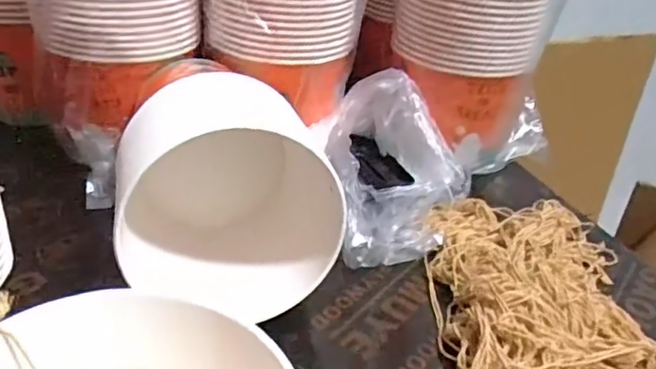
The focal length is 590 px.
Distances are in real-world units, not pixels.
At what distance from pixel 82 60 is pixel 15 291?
22.8 centimetres

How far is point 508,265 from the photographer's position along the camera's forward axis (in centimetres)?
53.0

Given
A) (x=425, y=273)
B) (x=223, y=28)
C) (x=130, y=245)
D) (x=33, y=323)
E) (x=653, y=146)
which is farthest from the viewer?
(x=653, y=146)

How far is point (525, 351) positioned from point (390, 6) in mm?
434

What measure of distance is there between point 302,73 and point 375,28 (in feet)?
0.510

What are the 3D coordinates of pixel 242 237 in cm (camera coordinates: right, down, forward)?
(-7.8, 4.9, 54.3)

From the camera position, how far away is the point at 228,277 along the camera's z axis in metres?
0.441

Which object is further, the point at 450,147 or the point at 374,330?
the point at 450,147

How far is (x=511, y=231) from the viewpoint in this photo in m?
0.590

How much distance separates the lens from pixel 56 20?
567 millimetres

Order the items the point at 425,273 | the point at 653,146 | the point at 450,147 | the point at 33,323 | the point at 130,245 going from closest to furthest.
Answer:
1. the point at 33,323
2. the point at 130,245
3. the point at 425,273
4. the point at 450,147
5. the point at 653,146

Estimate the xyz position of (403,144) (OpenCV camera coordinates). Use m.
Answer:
(0.088, -0.047, 0.689)

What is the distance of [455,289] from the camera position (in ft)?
1.708

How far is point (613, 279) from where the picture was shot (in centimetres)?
56.8

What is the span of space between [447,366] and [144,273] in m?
0.242

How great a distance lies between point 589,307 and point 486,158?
0.269 metres

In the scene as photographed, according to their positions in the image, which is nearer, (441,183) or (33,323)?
(33,323)

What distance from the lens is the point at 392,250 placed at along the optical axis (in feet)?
1.827

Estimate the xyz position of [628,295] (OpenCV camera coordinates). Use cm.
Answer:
(28.1, 10.3, 55.4)

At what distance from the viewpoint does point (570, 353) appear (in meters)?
0.452

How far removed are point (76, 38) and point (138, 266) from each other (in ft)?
0.903

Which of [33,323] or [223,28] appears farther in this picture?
[223,28]

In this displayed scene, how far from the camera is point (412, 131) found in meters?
0.679
